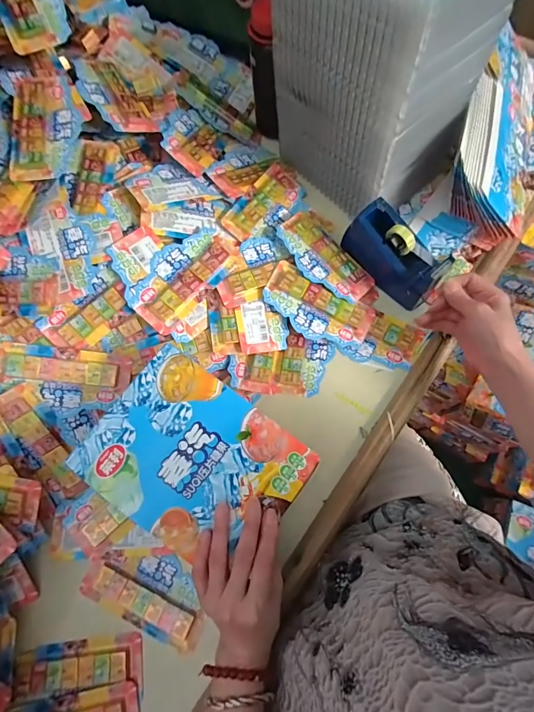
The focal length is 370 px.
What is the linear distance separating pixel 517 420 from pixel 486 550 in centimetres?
14.0

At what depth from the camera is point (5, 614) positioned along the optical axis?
396mm

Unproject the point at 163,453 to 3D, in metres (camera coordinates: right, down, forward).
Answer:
(-0.100, 0.094, 0.352)

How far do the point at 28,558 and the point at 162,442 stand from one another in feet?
0.77

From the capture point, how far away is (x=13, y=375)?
41.3 centimetres

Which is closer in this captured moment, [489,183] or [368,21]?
[368,21]

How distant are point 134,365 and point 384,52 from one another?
16.20 inches

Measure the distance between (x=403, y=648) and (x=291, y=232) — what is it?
1.467 feet

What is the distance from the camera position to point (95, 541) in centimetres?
41.3

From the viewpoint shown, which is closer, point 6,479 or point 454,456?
point 6,479

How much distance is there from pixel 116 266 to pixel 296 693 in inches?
18.70

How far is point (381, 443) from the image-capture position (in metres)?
0.44

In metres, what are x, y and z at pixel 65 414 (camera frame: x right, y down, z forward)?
(-0.237, 0.069, 0.431)

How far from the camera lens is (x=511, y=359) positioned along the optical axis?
37.7 cm

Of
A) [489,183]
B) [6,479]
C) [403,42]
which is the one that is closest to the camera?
[403,42]

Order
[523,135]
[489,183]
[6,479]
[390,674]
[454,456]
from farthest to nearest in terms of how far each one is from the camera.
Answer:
1. [454,456]
2. [523,135]
3. [489,183]
4. [6,479]
5. [390,674]

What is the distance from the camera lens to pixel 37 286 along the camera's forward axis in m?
0.39

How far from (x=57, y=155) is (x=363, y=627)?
0.56 meters

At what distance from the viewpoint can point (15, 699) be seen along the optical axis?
0.38 m

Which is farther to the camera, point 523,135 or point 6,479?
point 523,135

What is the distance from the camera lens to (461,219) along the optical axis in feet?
1.71

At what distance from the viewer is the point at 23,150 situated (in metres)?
0.41

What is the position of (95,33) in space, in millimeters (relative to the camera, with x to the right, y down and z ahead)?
(-240, -453, 513)
